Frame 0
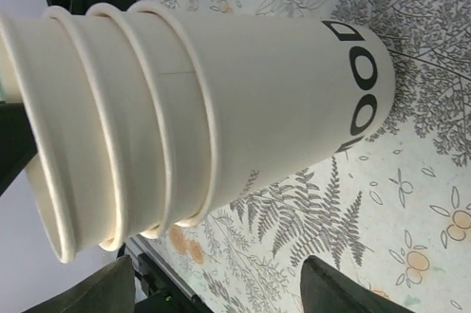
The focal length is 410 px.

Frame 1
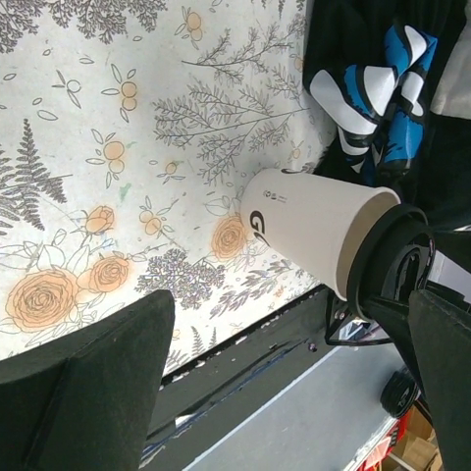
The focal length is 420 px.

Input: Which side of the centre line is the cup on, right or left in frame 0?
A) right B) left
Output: B)
